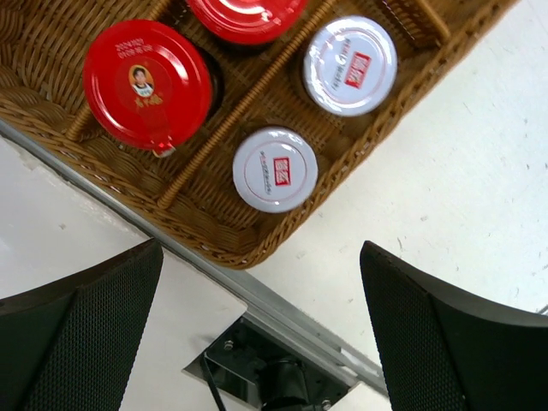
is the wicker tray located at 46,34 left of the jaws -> yes
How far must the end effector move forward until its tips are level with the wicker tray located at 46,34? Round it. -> The forward offset of the wicker tray located at 46,34 from the gripper's fingertips along the gripper's axis is 21 centimeters.
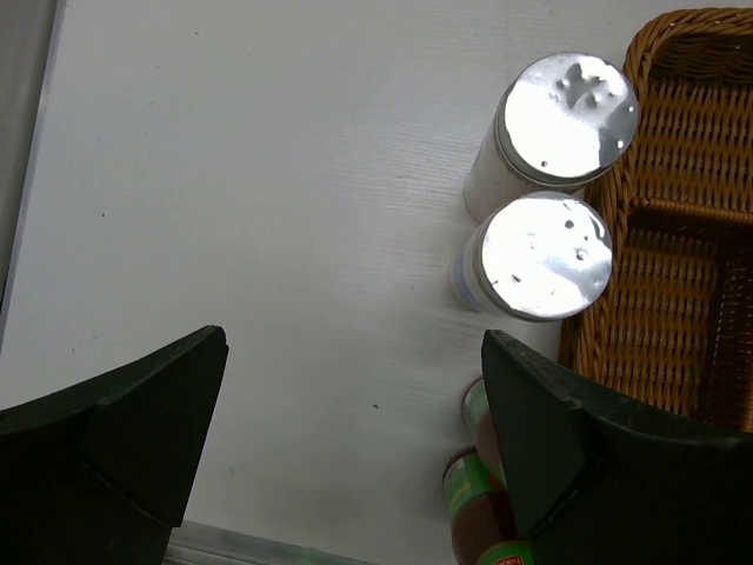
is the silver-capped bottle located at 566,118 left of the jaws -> no
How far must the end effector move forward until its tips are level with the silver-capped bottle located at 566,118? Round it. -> The forward offset of the silver-capped bottle located at 566,118 from the gripper's fingertips along the gripper's axis is 10 centimeters.
